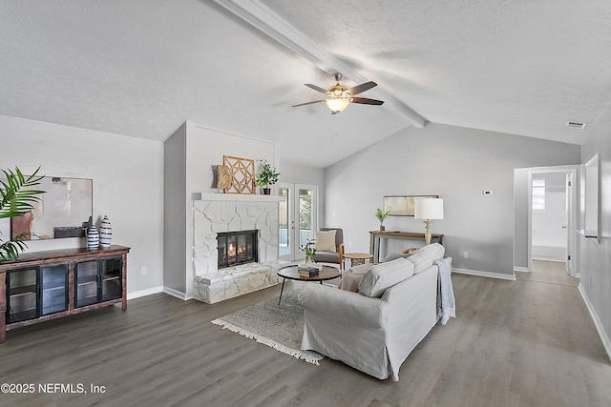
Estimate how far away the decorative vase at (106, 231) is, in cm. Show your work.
Edge pixels: (105, 215), (105, 247)
Real size ~ 40.9 cm
Size in the image = 247 - 215 = 32 px
Focal length ~ 320 px
Distance = focal length * real size / size in the image = 320 * 40.9 / 32 = 409.0 cm
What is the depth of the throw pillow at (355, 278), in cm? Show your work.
Edge pixels: (369, 263), (353, 292)
Real size ~ 29.8 cm
Size in the image = sqrt((369 - 353)**2 + (292 - 263)**2) = 33 px
Distance = focal length * real size / size in the image = 320 * 29.8 / 33 = 289.0 cm
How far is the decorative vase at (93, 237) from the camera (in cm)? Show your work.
Edge pixels: (93, 225), (93, 250)
Real size ~ 31.0 cm
Size in the image = 250 - 225 = 25 px
Distance = focal length * real size / size in the image = 320 * 31.0 / 25 = 396.8 cm
